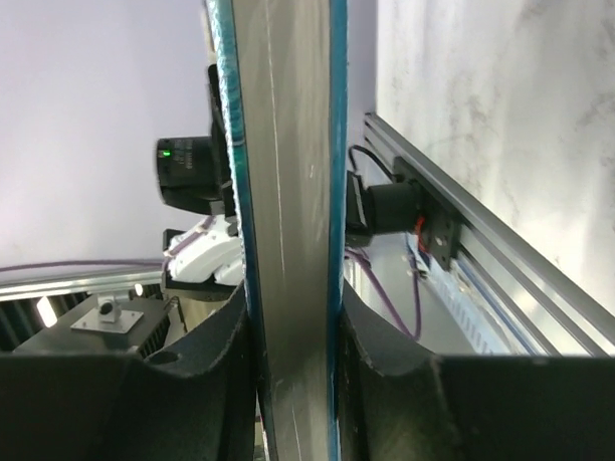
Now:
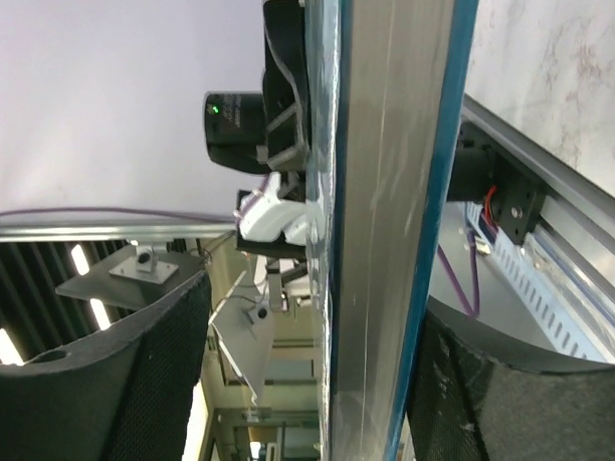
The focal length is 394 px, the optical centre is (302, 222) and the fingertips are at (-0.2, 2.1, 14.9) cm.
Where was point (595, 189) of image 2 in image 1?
[496, 219]
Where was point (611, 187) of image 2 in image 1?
[506, 217]
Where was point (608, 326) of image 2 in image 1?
[517, 343]
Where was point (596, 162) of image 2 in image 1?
[493, 195]
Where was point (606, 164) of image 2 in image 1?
[499, 197]
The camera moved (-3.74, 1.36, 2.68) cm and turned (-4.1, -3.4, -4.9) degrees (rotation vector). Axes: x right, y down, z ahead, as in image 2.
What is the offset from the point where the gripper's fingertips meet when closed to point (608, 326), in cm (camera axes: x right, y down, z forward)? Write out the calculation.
In image 1: (517, 343)
Lens distortion: small
With the camera's turn undone = (517, 343) rotated by (4.1, 3.4, 4.9) degrees = (533, 335)
Shift in x = 533 - 608 = -75 px
Pixels from centre = 533 - 302 = 231 px
Depth = (focal length × move right - pixels from centre × move ahead) / shift = (394 × (-3.74) - 231 × 2.68) / (-75) = (-1473.56 - 619.08) / (-75) = -2092.64 / (-75) = 27.9 cm
Right of the camera ≈ 22.0 cm
Down from the camera ≈ 7.5 cm
From the fingertips = (right, down, depth) - fingertips = (22.0, 7.5, 27.9) - (-0.2, 2.1, 14.9) = (22.2, 5.4, 13.0) cm
Between the fingers? no
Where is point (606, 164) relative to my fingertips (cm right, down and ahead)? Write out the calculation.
In image 1: (499, 197)
Lens distortion: small
With the camera's turn undone = (499, 197) rotated by (4.1, 3.4, 4.9) degrees = (533, 186)
Shift in x = 533 - 606 = -73 px
Pixels from centre = 533 - 302 = 231 px
Depth = (focal length × move right - pixels from centre × move ahead) / shift = (394 × (-3.74) - 231 × 2.68) / (-73) = (-1473.56 - 619.08) / (-73) = -2092.64 / (-73) = 28.7 cm
Right of the camera ≈ 22.5 cm
Down from the camera ≈ -4.3 cm
From the fingertips = (right, down, depth) - fingertips = (22.5, -4.3, 28.7) - (-0.2, 2.1, 14.9) = (22.7, -6.4, 13.8) cm
Between the fingers? no
